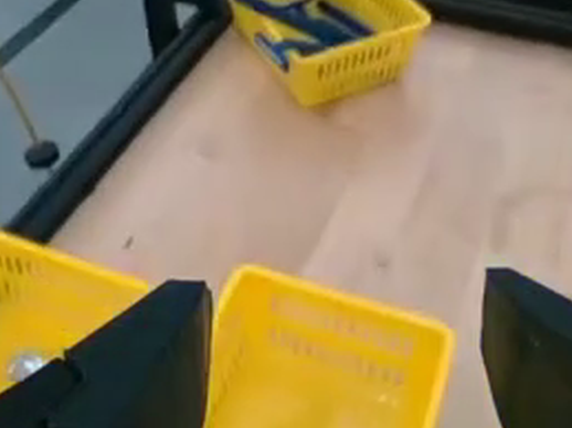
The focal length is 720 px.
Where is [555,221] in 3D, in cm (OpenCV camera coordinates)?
(17.0, 0.4, 45.4)

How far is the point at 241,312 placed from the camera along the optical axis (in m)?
0.367

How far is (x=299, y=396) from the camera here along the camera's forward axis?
1.232ft

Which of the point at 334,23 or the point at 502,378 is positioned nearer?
the point at 502,378

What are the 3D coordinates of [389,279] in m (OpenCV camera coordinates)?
(0.061, 0.038, 0.427)

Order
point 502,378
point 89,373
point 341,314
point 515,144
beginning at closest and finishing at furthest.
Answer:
point 89,373 → point 502,378 → point 341,314 → point 515,144

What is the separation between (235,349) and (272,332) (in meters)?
0.024

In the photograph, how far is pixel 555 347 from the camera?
83 mm

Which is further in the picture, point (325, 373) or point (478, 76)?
point (478, 76)

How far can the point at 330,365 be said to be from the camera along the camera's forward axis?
0.381 m

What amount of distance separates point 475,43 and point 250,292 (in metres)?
0.328

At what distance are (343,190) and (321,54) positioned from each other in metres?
0.096

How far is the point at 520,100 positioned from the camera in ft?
1.745

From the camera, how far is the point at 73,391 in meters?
0.068

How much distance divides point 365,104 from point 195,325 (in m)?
0.458

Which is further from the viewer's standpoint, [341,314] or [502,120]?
[502,120]

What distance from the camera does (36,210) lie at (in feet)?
1.473

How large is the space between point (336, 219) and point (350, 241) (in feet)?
0.066

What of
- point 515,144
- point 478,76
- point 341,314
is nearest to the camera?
point 341,314

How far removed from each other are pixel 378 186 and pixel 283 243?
0.079 meters

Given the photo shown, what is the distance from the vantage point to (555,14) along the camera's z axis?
1.905 ft

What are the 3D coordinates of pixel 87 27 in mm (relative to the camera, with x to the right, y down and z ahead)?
(-582, -547, 2057)

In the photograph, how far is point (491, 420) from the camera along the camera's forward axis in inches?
14.50
